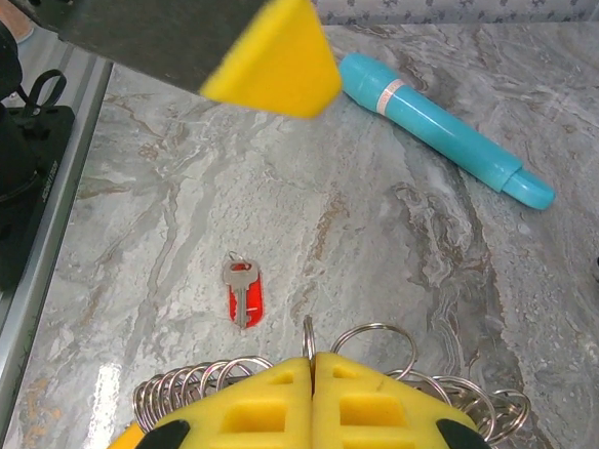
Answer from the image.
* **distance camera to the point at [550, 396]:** 24 cm
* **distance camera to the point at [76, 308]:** 27 cm
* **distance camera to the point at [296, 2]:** 9 cm
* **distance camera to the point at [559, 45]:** 52 cm
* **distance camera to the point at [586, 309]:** 28 cm
